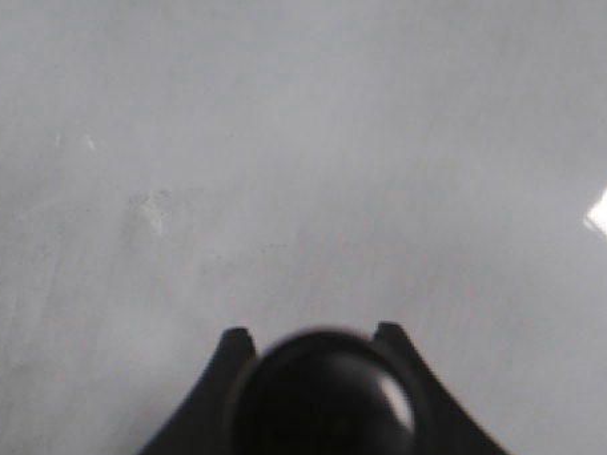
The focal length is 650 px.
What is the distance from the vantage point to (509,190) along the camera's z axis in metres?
0.206

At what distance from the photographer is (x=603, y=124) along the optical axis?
0.675ft

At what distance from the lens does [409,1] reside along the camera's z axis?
23.2 cm

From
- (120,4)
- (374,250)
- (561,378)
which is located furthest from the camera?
(120,4)

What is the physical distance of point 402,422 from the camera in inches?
3.37

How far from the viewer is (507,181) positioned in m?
0.207

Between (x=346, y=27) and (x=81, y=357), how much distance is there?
0.479 ft

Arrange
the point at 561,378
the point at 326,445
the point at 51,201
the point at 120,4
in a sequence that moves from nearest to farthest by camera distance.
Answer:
the point at 326,445 → the point at 561,378 → the point at 51,201 → the point at 120,4

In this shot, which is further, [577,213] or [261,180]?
[261,180]

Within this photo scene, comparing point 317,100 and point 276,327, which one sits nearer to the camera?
point 276,327

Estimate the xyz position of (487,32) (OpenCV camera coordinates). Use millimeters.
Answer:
(64, -67, 223)

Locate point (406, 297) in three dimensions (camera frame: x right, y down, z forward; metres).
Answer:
(0.032, 0.022, 0.203)

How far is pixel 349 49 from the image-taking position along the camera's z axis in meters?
0.231

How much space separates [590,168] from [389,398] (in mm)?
145

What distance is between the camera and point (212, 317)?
8.36 inches

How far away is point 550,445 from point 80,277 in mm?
156

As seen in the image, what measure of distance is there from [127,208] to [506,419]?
0.141 metres

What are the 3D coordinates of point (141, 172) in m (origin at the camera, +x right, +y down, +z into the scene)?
(-0.058, -0.020, 0.233)

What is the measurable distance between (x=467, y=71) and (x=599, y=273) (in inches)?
3.08

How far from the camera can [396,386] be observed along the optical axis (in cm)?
9.1

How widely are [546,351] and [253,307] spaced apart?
0.089 m

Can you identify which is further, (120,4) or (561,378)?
(120,4)

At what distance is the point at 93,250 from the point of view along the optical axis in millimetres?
227
